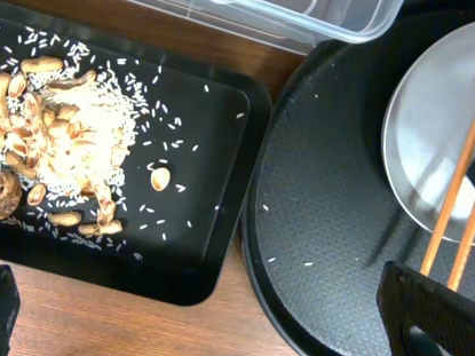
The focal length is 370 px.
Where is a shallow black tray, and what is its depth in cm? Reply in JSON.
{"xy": [171, 275], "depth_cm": 33.0}
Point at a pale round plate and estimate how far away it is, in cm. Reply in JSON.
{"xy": [435, 99], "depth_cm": 31.2}
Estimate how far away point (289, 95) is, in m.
0.304
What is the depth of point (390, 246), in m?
0.334
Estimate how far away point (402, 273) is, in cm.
8.6
